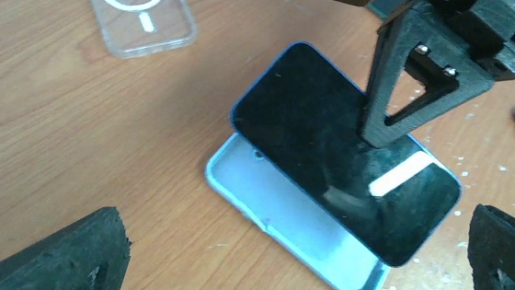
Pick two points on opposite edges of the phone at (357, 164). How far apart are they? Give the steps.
Physical size: about 14.6 cm
Opposite edges: (261, 76), (431, 232)
Apparent size = sqrt((431 - 261)^2 + (232 - 76)^2) = 231 px
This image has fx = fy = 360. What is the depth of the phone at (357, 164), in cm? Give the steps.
Depth = focal length * physical size / apparent size = 360 * 14.6 / 231 = 22.8 cm
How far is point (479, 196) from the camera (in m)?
0.327
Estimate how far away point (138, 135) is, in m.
0.268
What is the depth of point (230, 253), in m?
0.246
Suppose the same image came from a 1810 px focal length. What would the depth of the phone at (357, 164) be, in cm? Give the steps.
Depth = focal length * physical size / apparent size = 1810 * 14.6 / 231 = 114.4 cm
